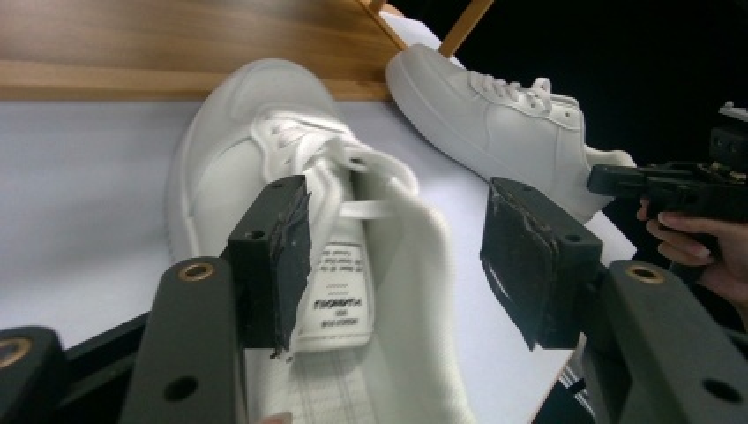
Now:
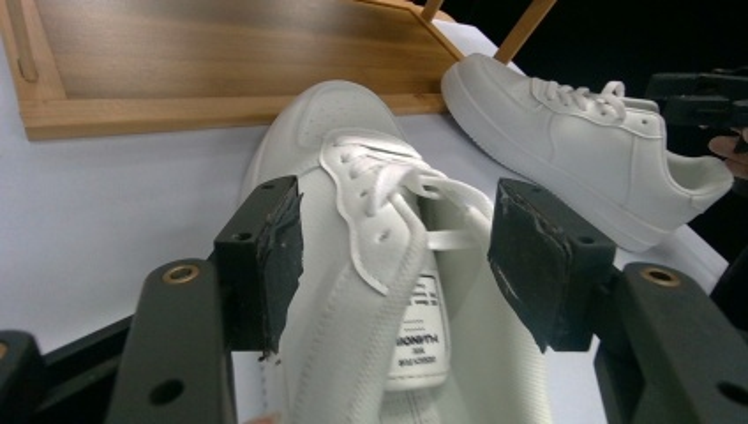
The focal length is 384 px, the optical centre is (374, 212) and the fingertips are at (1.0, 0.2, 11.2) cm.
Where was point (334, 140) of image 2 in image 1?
[266, 113]
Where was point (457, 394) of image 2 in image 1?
[380, 354]
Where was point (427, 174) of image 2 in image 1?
[353, 146]
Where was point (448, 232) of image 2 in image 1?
[372, 202]
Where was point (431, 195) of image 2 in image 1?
[358, 167]
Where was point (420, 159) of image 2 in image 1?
[351, 136]
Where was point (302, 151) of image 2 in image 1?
[234, 123]
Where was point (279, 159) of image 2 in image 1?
[210, 132]
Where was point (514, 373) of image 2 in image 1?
[428, 330]
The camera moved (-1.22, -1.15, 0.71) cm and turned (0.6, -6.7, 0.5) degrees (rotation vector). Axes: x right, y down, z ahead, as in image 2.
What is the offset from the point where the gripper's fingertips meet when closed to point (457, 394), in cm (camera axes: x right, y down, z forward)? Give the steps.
Same point in image 1: (380, 354)
Lens distortion: small
Without the rotation = (380, 354) rotated by (-0.6, 6.7, -0.5) degrees = (427, 360)
Disparity in y = 360 - 394 = -34 px
Pixels from centre = 360 - 212 = 148 px
Depth = (focal length * move down - pixels from centre * move ahead) / disparity = (384 * (-1.15) - 148 * 0.71) / (-34) = (-441.6 - 105.08) / (-34) = -546.68 / (-34) = 16.1 cm
Right of the camera = (x - centre x) * depth / focal length = (457 - 374) * 16.1 / 384 = 3.5 cm
Down from the camera = (y - centre y) * depth / focal length = (394 - 212) * 16.1 / 384 = 7.6 cm
From the fingertips = (right, down, depth) - fingertips = (3.5, 7.6, 16.1) - (1.0, 0.2, 11.2) = (2.5, 7.4, 4.9) cm
Between the fingers? no
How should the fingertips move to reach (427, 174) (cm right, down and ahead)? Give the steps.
Same point in image 1: (353, 146)
Lens distortion: small
Without the rotation = (353, 146) rotated by (-0.6, 6.7, -0.5) degrees = (397, 150)
Disparity in x = 397 - 427 = -30 px
Pixels from centre = 397 - 374 = 23 px
Depth = (focal length * move right - pixels from centre * move ahead) / disparity = (384 * (-1.22) - 23 * 0.71) / (-30) = (-468.48 - 16.33) / (-30) = -484.81 / (-30) = 16.2 cm
Right of the camera = (x - centre x) * depth / focal length = (427 - 374) * 16.2 / 384 = 2.2 cm
Down from the camera = (y - centre y) * depth / focal length = (174 - 212) * 16.2 / 384 = -1.6 cm
From the fingertips = (right, down, depth) - fingertips = (2.2, -1.6, 16.2) - (1.0, 0.2, 11.2) = (1.2, -1.8, 5.0) cm
Between the fingers? no
